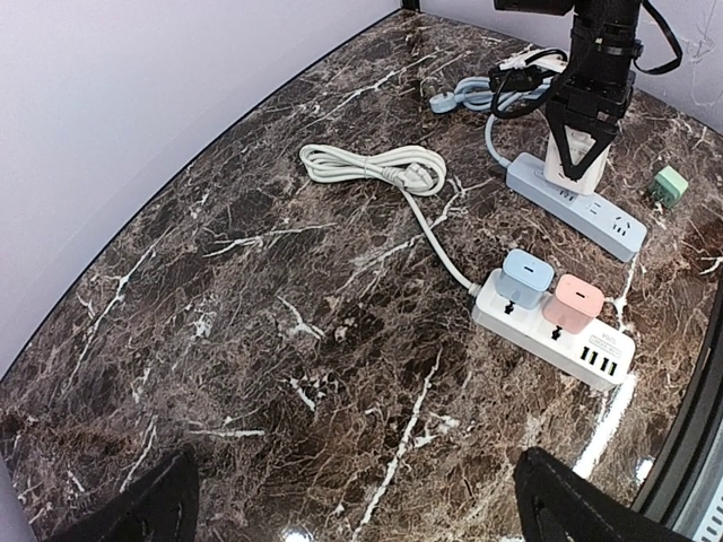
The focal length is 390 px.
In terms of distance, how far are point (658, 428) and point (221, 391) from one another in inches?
17.13

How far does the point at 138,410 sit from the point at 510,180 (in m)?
0.497

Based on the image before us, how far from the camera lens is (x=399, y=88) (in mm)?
549

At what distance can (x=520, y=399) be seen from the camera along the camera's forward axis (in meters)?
0.314

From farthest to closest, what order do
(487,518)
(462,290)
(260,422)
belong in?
(462,290) > (260,422) > (487,518)

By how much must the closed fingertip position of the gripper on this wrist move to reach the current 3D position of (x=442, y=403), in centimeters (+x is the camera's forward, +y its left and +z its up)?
(23.4, -7.8, -6.3)

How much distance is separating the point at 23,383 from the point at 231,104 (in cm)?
55.8

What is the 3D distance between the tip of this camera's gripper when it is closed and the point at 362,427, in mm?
252

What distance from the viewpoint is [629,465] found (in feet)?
0.847

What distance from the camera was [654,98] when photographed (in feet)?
1.513

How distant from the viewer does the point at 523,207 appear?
1.337 feet

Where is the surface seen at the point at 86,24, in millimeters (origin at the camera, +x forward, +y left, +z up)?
(336, 335, 312)

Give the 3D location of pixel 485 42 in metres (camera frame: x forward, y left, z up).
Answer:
(0.587, -0.240, 0.415)

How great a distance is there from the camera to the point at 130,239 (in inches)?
19.69

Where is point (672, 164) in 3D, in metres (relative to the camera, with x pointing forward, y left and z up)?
(0.397, -0.447, 0.151)

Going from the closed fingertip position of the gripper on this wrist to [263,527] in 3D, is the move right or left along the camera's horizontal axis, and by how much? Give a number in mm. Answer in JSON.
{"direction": "left", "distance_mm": 84}

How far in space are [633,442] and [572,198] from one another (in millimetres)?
259

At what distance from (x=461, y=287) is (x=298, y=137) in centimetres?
31.9

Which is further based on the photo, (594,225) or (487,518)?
(594,225)

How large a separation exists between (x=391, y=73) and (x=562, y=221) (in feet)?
1.197

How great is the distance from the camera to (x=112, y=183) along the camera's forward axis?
0.490 meters

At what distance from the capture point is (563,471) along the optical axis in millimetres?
73

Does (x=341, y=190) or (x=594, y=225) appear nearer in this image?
(x=594, y=225)

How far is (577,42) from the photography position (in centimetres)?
24.0

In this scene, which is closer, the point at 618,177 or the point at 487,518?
the point at 487,518

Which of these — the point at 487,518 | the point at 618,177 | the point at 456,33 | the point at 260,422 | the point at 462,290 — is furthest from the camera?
the point at 456,33

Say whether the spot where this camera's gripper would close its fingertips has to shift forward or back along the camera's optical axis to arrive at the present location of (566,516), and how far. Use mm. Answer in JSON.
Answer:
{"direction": "back", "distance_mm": 29}
